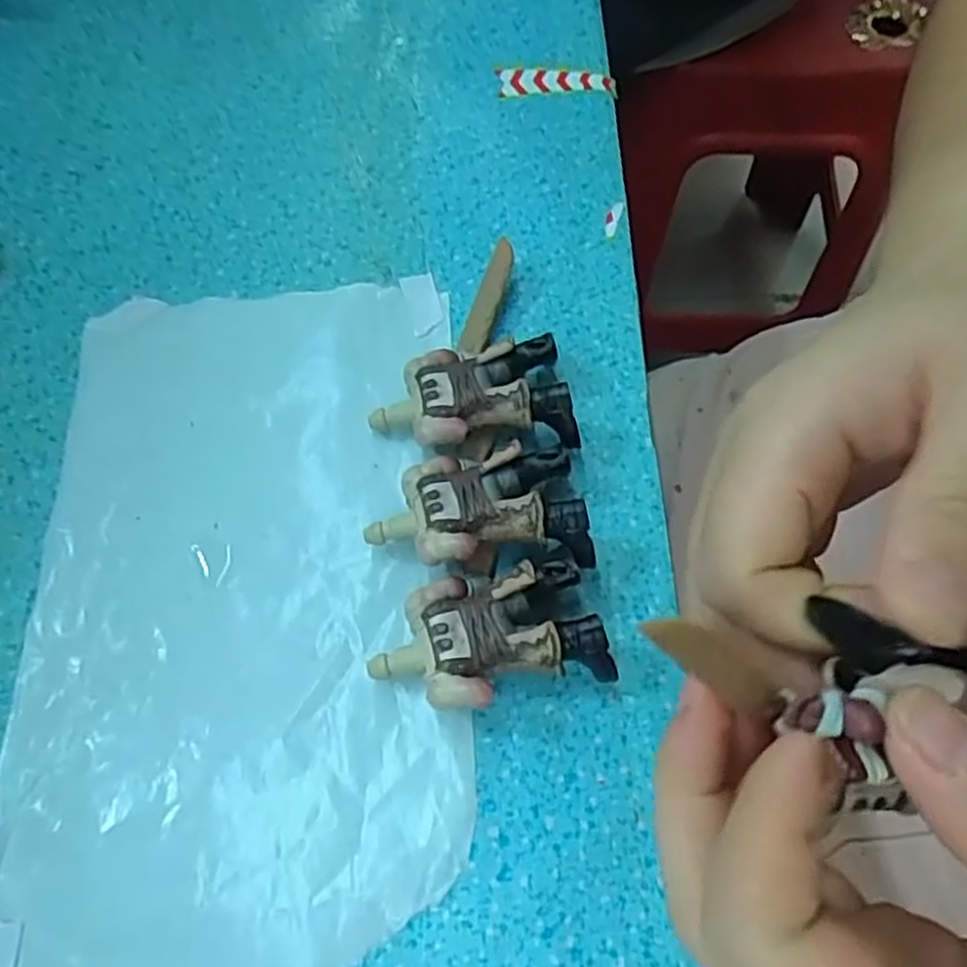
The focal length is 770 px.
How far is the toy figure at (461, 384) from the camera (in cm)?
23.3
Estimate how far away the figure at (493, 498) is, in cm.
21.7
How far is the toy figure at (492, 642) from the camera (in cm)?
20.3
